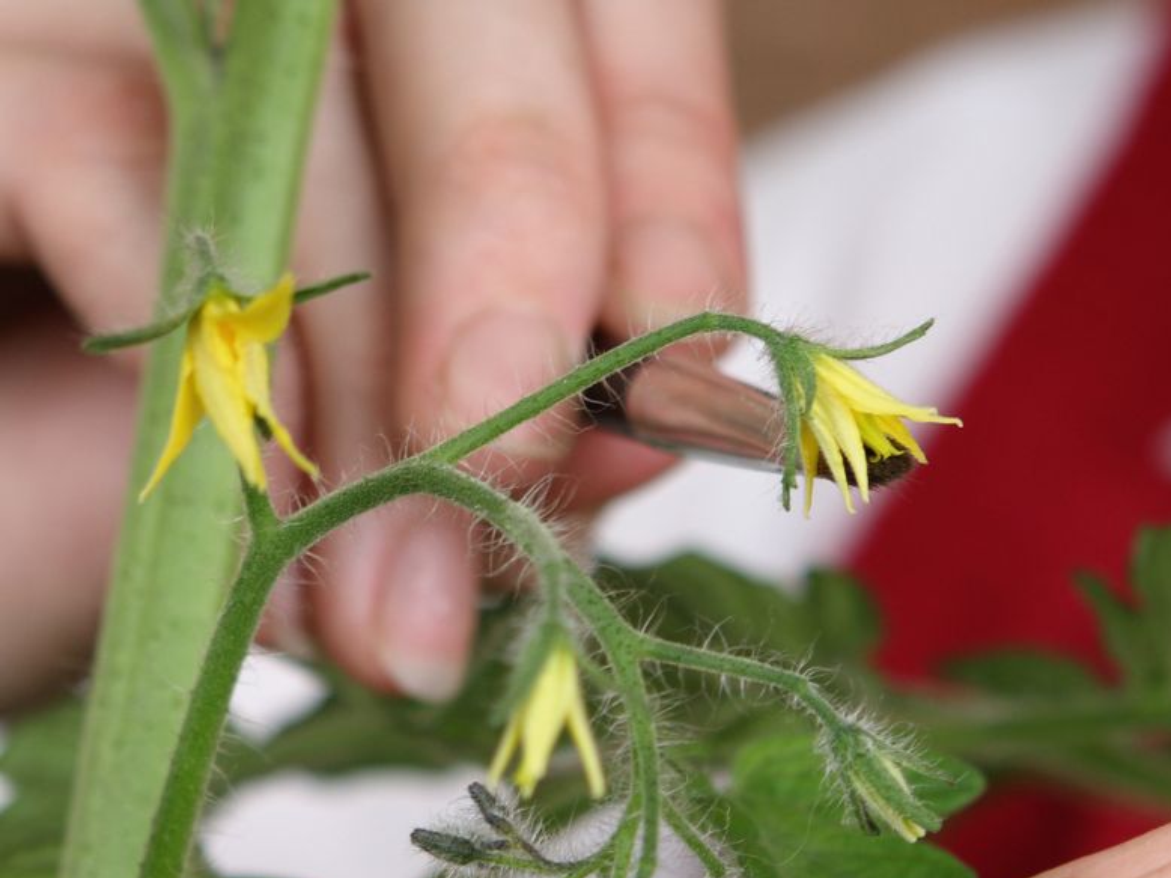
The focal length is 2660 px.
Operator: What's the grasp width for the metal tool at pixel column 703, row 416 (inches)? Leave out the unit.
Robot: 0.3
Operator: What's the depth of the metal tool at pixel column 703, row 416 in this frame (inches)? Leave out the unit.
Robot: 9.3
